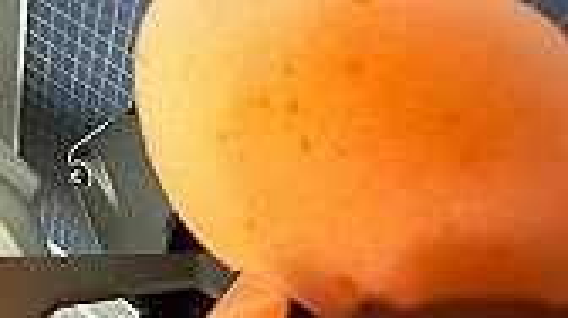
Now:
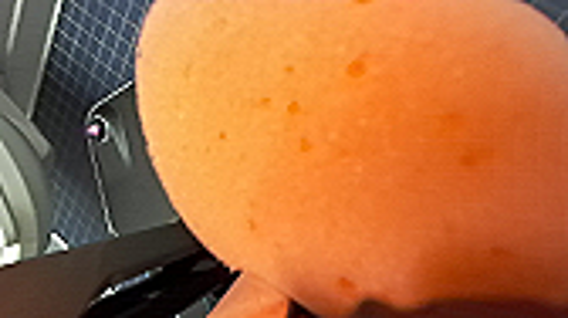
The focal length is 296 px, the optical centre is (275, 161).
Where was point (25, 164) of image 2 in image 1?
[11, 214]
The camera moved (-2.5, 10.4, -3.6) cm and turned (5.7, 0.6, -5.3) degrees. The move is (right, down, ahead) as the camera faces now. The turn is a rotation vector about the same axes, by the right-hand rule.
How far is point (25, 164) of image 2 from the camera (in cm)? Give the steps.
In image 1: (11, 214)
Lens distortion: small
With the camera's turn undone = (11, 214) rotated by (-5.7, -0.6, 5.3) degrees = (-5, 220)
Parallax in y = 220 - 164 = 56 px
Pixels from centre = 220 - 161 = 59 px
Depth = (focal length * move down - pixels from centre * move ahead) / parallax = (296 * 10.4 - 59 * (-3.6)) / 56 = (3078.4 - (-212.4)) / 56 = 3290.8 / 56 = 58.8 cm
